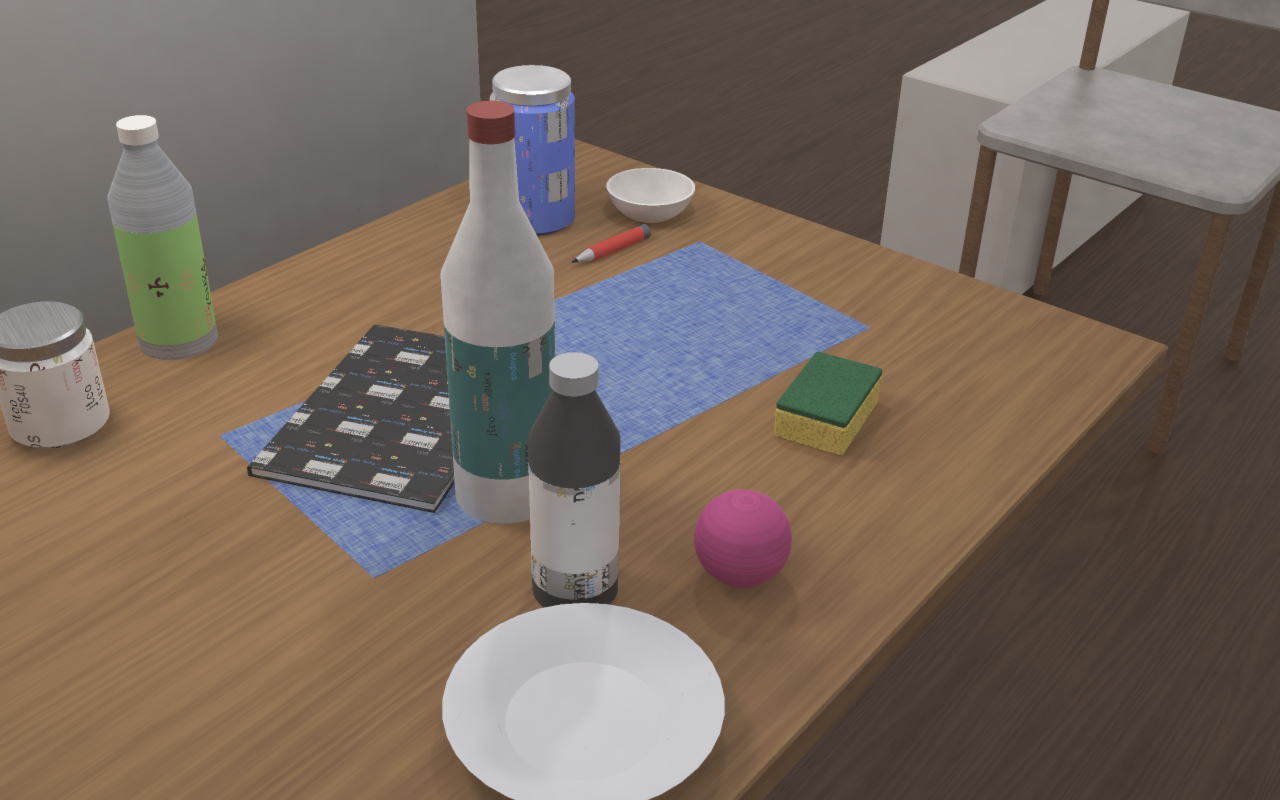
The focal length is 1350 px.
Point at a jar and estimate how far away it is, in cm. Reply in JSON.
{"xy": [542, 142], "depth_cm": 130.5}
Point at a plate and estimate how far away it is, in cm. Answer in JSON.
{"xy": [583, 705], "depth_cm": 82.9}
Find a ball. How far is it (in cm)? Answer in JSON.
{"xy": [742, 538], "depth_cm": 88.7}
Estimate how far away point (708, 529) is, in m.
0.899
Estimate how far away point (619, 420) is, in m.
1.093
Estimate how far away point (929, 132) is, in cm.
251.3
